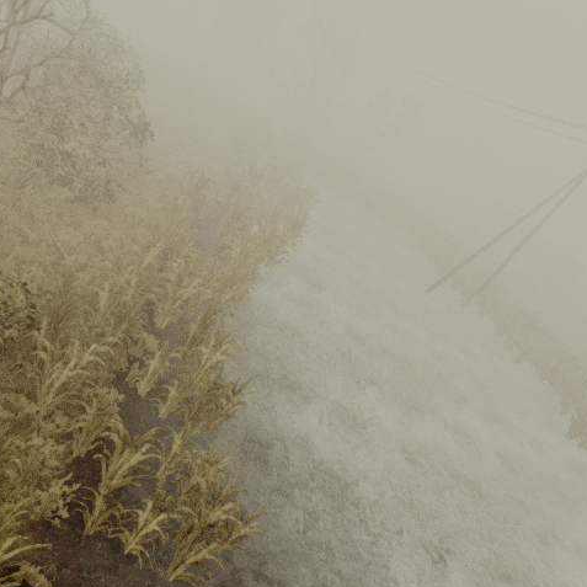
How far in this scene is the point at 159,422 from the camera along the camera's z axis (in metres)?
8.03

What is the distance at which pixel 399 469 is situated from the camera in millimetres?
10651

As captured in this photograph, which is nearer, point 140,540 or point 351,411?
point 140,540

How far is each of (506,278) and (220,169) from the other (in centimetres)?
3454

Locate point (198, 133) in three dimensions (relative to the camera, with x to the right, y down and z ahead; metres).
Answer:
(-4.97, -8.57, 21.34)

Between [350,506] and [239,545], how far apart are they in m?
2.90

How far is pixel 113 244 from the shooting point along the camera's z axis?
10.8 m

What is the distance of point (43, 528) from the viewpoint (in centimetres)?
589

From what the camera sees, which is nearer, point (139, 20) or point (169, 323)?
point (169, 323)

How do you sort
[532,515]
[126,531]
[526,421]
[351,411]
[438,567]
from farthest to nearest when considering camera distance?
[526,421]
[532,515]
[351,411]
[438,567]
[126,531]

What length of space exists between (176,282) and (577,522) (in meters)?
15.8

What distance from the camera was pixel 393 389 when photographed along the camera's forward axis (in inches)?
535

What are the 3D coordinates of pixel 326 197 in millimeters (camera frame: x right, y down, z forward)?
(2512, -7018, 28381)

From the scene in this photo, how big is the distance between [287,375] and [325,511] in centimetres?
366

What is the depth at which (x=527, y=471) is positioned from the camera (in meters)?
14.2

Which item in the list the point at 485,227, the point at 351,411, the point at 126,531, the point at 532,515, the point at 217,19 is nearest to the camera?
the point at 126,531

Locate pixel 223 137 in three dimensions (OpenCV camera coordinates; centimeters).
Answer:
(-412, -944, 2392)

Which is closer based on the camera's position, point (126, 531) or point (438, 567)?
point (126, 531)

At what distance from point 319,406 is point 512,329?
2045cm

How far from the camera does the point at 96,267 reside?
996 centimetres

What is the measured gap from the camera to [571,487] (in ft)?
49.1

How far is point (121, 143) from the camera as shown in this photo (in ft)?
40.8
